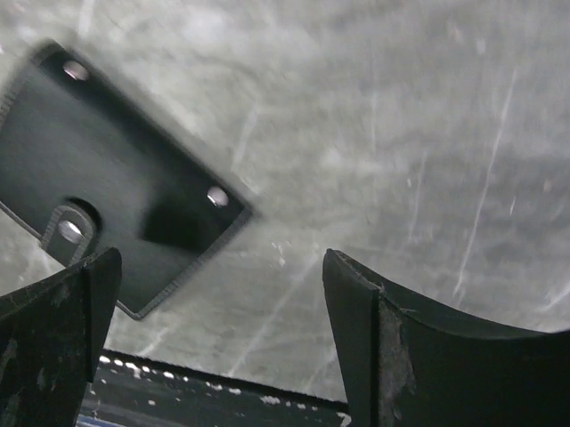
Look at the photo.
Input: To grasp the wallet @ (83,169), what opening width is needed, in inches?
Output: Approximately 4.6 in.
